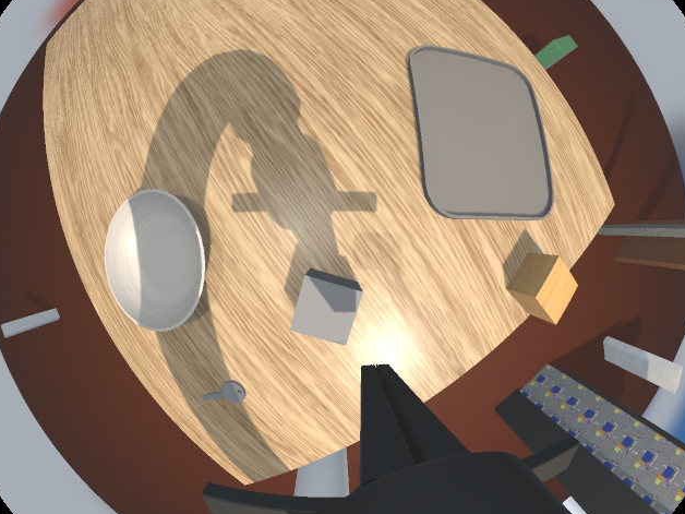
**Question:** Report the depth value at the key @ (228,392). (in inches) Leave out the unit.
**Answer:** 9.6

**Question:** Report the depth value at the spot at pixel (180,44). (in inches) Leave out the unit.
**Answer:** 8.4

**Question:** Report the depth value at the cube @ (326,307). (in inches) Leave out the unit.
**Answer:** 7.7

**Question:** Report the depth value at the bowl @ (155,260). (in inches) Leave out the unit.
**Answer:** 9.1

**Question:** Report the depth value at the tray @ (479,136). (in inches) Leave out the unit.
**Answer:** 9.1

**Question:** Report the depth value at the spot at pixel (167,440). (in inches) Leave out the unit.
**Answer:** 44.1

